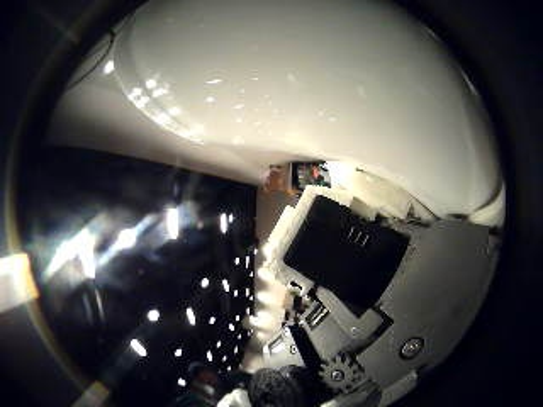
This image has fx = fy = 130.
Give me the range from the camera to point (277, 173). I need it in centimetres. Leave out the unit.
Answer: 219.3
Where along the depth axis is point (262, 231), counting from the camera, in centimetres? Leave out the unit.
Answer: 626.4
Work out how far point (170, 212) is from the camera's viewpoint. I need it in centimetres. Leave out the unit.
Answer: 216.7
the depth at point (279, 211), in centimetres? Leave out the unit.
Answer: 606.1
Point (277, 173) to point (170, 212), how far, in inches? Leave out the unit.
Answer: 89.0
